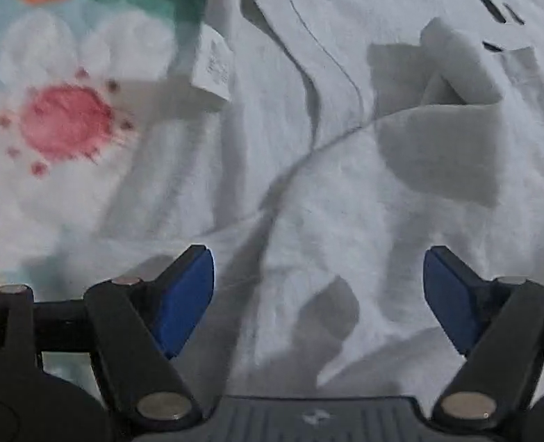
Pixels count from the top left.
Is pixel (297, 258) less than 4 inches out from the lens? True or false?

false

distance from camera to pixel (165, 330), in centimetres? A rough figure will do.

roughly 11 centimetres

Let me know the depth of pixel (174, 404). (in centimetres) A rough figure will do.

roughly 7 centimetres

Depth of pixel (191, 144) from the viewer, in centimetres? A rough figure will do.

roughly 21 centimetres

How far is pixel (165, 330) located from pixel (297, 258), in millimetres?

roughly 76 millimetres

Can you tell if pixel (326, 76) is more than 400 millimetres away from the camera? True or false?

false

